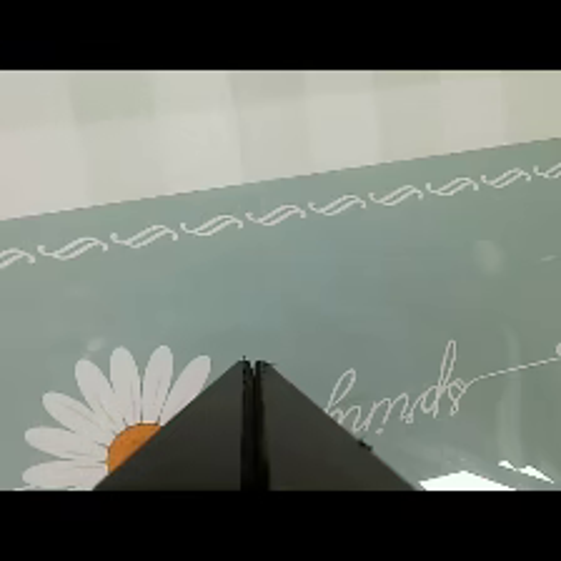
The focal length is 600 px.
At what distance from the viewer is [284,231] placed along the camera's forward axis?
325mm

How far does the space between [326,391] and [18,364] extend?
0.537ft

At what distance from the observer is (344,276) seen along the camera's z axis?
33.6 centimetres

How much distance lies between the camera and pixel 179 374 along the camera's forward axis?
317 millimetres

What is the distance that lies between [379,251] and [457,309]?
0.201 ft

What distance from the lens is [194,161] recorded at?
1.015 feet

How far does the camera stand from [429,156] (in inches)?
13.51

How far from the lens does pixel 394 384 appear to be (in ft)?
1.148

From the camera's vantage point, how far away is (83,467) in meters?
0.309

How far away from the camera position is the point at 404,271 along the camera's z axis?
345mm

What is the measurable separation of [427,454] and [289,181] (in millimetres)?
182

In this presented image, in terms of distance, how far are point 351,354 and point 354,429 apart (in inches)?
1.74

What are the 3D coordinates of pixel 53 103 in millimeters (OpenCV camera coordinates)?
(-100, -90, 289)

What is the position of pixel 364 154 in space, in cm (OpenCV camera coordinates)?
(5.7, -7.6, 33.3)

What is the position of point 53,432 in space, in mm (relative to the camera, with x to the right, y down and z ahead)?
(-105, 72, 304)

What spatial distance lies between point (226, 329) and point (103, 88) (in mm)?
136

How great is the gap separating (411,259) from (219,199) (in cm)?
11.7

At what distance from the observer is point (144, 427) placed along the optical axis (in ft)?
1.034
